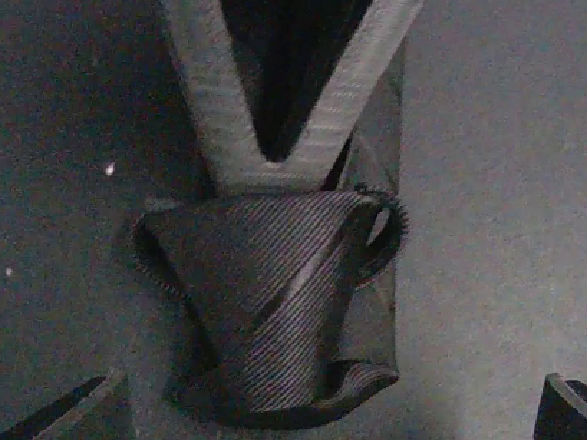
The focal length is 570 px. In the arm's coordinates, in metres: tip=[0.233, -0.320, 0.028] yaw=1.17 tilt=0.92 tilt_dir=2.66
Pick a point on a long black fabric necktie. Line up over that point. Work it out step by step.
Long black fabric necktie: at (266, 270)
Where the gripper would land: (332, 418)
Error right in the picture ≈ -0.013 m
Error up in the picture ≈ 0.022 m
Picture right, in the arm's axes = (cos(yaw), sin(yaw)) = (cos(1.17), sin(1.17)) = (0.390, 0.921)
Picture up, in the arm's axes = (-sin(yaw), cos(yaw)) = (-0.921, 0.390)
Move = error right · picture right + error up · picture up = -0.013 · (0.390, 0.921) + 0.022 · (-0.921, 0.390) = (-0.025, -0.003) m
Target = tip + move = (0.233, -0.320) + (-0.025, -0.003) = (0.208, -0.323) m
Length of the move = √((-0.025)² + (-0.003)²) = 0.025 m
Lined up before the move (within 0.02 m)? 0.025 ≥ 0.02, so no
